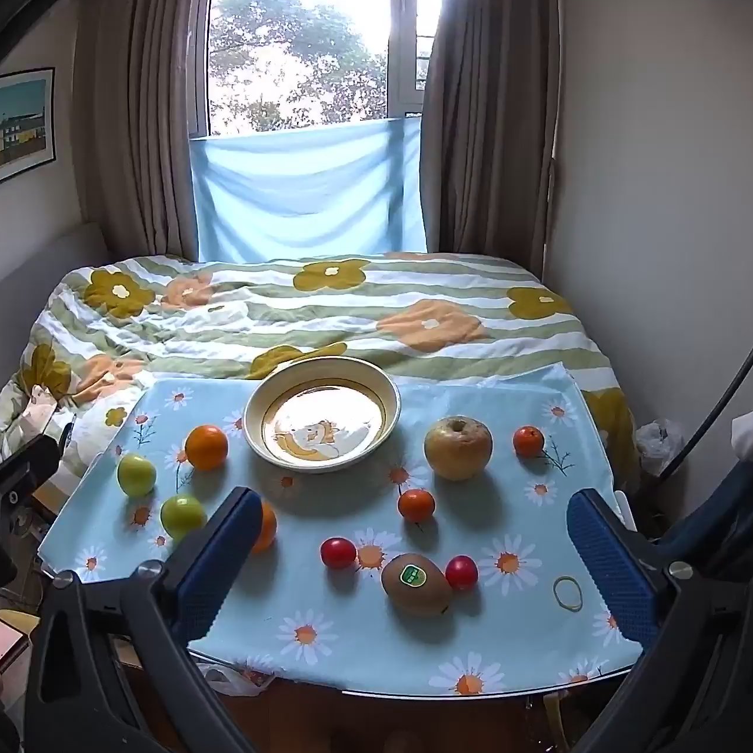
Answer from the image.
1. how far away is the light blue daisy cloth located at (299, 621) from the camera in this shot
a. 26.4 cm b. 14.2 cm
a.
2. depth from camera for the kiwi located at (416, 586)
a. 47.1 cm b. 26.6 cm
b.
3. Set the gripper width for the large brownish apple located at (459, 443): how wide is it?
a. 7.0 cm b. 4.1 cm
a.
